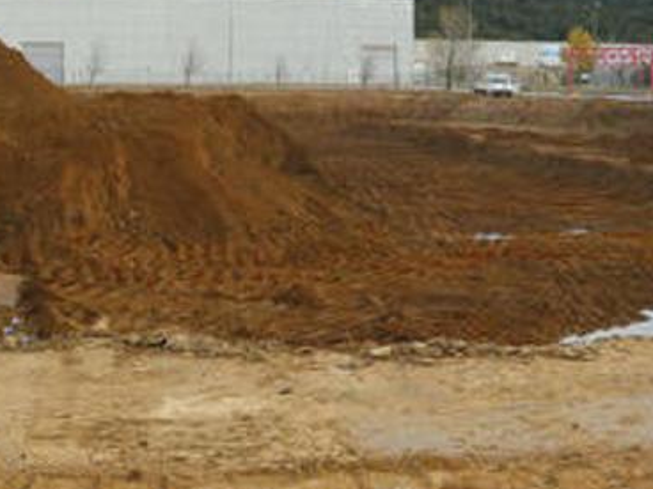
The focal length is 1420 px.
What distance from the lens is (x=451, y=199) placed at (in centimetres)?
3435

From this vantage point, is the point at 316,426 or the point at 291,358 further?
the point at 291,358

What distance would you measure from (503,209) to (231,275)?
12.4 m

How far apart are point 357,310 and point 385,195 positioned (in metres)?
16.0

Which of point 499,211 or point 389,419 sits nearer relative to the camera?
point 389,419

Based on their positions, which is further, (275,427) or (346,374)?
(346,374)

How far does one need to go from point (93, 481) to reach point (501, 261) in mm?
15928

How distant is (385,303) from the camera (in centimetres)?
1889

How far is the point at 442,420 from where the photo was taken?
9.36 m

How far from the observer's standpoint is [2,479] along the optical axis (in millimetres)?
7891

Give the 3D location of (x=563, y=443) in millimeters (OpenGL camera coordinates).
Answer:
(1457, -1230, -8692)

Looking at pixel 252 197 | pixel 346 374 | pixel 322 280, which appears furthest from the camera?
pixel 252 197

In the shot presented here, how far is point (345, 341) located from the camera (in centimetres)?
1628

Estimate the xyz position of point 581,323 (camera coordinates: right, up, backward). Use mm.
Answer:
(3351, -1043, -18559)

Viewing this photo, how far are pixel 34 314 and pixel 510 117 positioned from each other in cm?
4907

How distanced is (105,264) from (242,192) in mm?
5233

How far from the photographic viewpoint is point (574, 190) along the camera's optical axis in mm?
38331

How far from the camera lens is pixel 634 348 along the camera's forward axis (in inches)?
493

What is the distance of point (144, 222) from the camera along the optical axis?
24813 mm

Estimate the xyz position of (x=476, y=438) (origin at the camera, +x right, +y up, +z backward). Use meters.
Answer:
(0.93, -1.21, -8.82)

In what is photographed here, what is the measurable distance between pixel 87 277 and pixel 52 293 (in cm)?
166

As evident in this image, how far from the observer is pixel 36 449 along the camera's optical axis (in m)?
8.54

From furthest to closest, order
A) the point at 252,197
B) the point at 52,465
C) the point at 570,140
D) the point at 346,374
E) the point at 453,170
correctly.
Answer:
the point at 570,140 > the point at 453,170 > the point at 252,197 > the point at 346,374 > the point at 52,465
